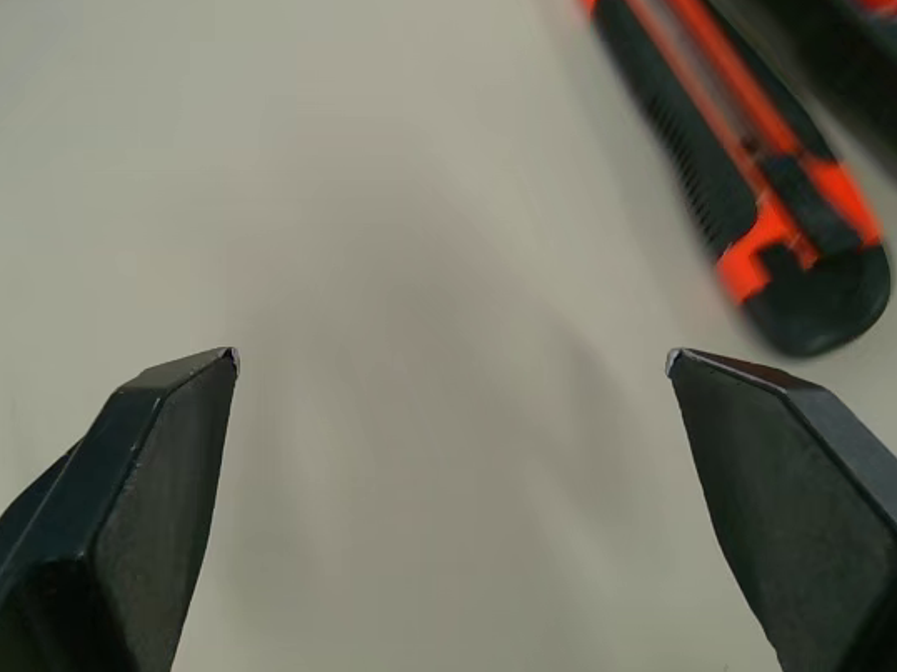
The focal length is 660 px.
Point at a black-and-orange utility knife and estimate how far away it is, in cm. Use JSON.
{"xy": [791, 230], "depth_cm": 15.8}
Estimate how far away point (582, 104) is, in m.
0.190
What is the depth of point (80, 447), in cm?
6.7
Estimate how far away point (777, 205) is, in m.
0.160
